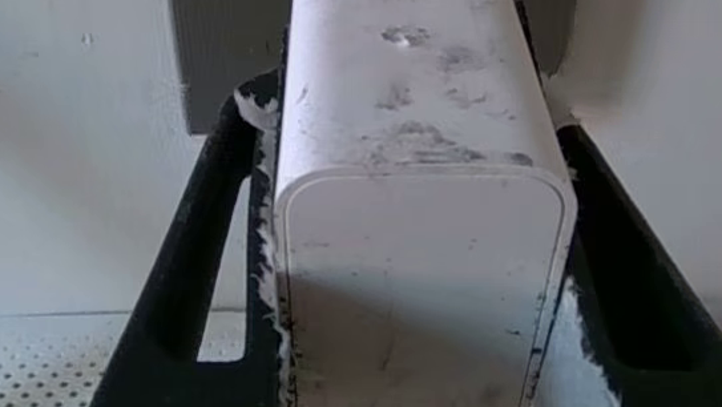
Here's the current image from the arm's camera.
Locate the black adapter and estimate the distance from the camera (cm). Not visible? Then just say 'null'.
null
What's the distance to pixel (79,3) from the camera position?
approximately 18.3 cm
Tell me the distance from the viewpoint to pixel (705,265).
approximately 25.0 cm
